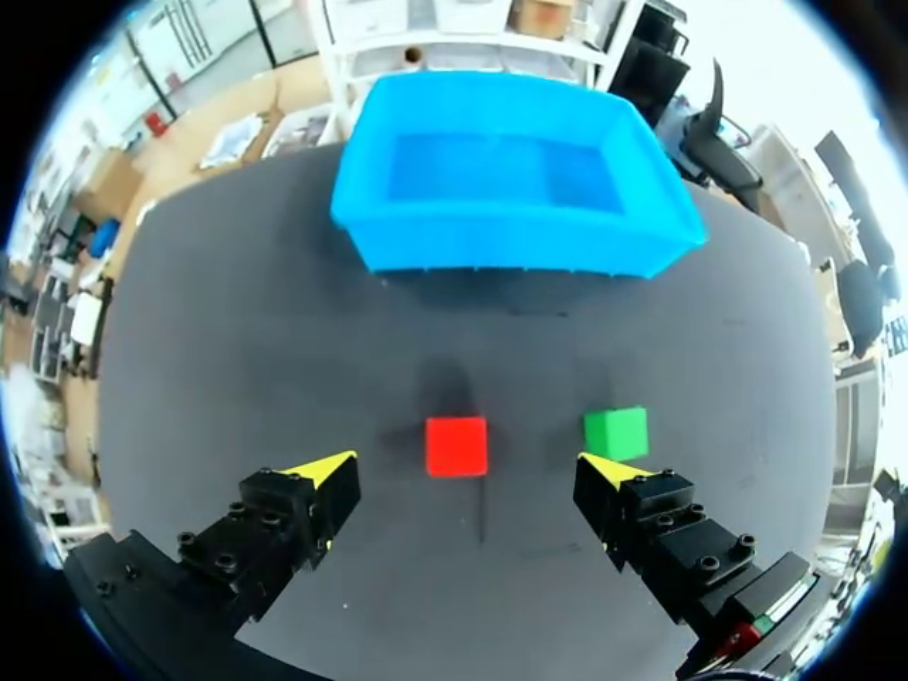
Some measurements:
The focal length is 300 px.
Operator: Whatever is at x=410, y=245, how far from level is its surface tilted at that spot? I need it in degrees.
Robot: 87
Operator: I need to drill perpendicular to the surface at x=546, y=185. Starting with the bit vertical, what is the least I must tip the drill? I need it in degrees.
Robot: 2
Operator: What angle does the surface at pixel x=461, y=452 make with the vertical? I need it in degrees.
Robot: 88
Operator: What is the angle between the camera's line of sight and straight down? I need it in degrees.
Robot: 15
